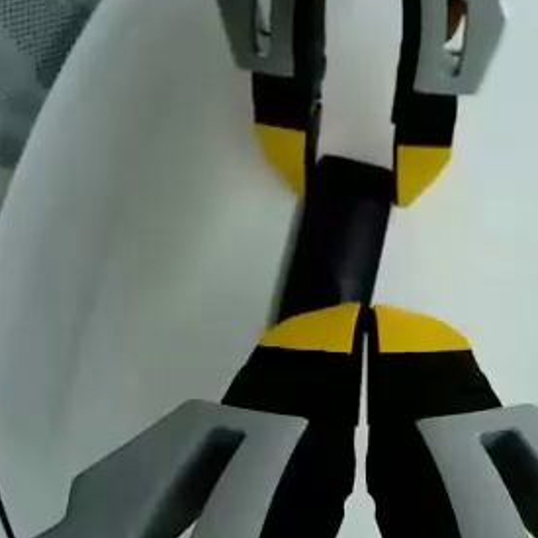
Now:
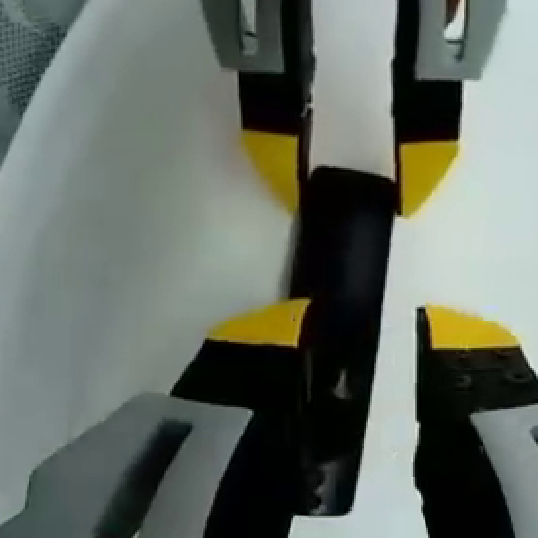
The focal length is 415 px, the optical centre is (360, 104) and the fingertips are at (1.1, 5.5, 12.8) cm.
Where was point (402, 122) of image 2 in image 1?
[400, 127]
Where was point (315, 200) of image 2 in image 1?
[319, 186]
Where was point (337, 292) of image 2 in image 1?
[334, 272]
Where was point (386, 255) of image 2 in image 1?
[381, 241]
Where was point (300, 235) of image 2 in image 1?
[303, 217]
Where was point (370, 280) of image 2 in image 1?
[366, 263]
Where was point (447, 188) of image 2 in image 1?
[440, 185]
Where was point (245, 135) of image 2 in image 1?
[257, 127]
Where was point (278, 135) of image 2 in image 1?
[287, 130]
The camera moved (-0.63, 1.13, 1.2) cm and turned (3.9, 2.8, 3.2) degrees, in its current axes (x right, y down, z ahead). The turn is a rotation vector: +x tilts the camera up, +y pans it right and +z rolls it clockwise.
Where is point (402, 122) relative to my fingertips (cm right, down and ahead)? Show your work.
Same point in image 1: (400, 127)
Lens distortion: small
With the camera's turn undone = (400, 127) rotated by (-3.9, -2.8, -3.2) degrees = (382, 154)
Shift in y = 154 - 122 = 32 px
Pixels from centre = 154 - 104 = 50 px
Depth = (focal length * move down - pixels from centre * move ahead) / shift = (415 * 1.13 - 50 * 1.2) / 32 = (468.95 - 60) / 32 = 408.95 / 32 = 12.8 cm
Right of the camera = (x - centre x) * depth / focal length = (402 - 360) * 12.8 / 415 = 1.3 cm
Down from the camera = (y - centre y) * depth / focal length = (122 - 104) * 12.8 / 415 = 0.6 cm
Offset = (right, down, depth) - fingertips = (1.3, 0.6, 12.8) - (1.1, 5.5, 12.8) = (0.2, -4.9, 0.0) cm
Is that point where the fingertips would close? no
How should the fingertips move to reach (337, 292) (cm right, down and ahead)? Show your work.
Same point in image 1: (334, 272)
Lens distortion: too large to triangulate
Depth by eye ≈ 14.2 cm
Right of the camera ≈ -0.8 cm
Down from the camera ≈ 7.0 cm
Offset = (right, down, depth) - fingertips = (-0.8, 7.0, 14.2) - (1.1, 5.5, 12.8) = (-1.9, 1.5, 1.4) cm
Is that point where the fingertips would close? maybe
